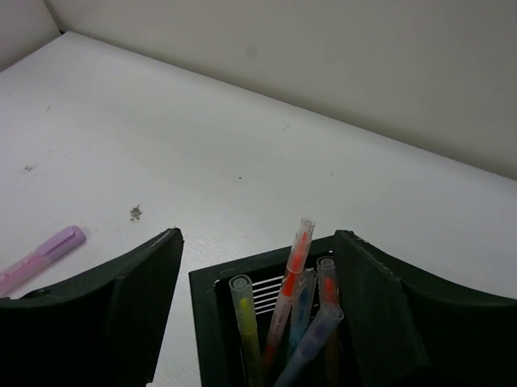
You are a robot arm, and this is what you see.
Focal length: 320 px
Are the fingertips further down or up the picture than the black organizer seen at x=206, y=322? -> Up
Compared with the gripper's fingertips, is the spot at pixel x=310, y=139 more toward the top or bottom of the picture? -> Top
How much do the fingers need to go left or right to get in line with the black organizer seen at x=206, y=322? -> Left: 2.7 centimeters
